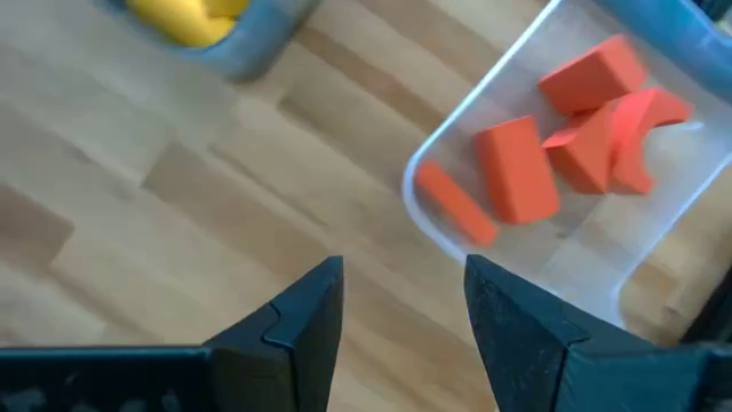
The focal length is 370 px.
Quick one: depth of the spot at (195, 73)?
The spot at (195, 73) sits about 10 inches away.

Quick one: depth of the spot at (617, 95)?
The spot at (617, 95) sits about 8 inches away.

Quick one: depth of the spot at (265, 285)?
The spot at (265, 285) sits about 10 inches away.

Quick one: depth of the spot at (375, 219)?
The spot at (375, 219) sits about 10 inches away.

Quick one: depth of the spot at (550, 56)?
The spot at (550, 56) sits about 10 inches away.

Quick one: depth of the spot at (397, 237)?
The spot at (397, 237) sits about 10 inches away.

